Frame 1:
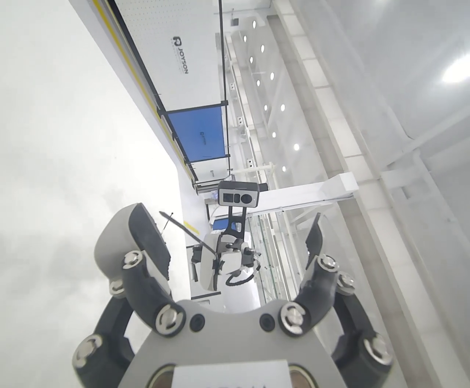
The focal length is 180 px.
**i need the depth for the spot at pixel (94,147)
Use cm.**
27

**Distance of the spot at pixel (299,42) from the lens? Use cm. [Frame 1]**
331

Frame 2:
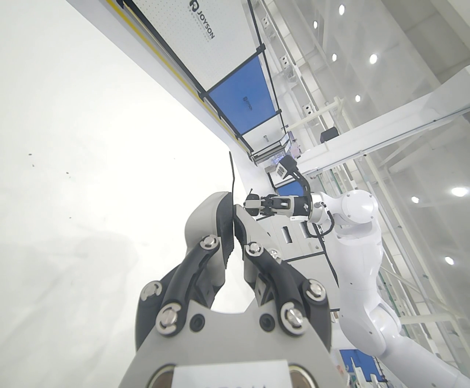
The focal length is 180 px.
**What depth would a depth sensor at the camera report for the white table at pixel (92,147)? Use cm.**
21

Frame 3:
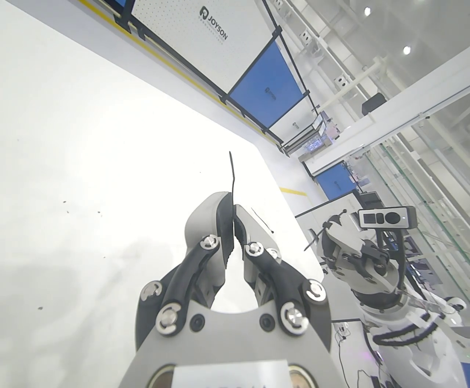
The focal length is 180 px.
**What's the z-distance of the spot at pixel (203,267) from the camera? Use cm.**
8

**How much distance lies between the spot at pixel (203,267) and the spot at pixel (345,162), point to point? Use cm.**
453

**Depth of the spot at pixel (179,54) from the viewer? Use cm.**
186

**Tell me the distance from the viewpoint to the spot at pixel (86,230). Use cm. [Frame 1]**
23

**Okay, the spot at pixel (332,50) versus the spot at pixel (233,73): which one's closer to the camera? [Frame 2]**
spot at pixel (233,73)

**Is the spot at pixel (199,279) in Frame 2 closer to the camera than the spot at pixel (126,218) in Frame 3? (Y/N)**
Y

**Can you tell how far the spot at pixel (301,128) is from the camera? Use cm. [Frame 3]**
376

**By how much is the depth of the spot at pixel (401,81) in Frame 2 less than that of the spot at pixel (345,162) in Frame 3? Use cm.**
121

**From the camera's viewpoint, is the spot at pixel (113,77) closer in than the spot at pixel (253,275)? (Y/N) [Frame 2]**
N

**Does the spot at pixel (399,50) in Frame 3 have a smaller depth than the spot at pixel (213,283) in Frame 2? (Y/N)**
N

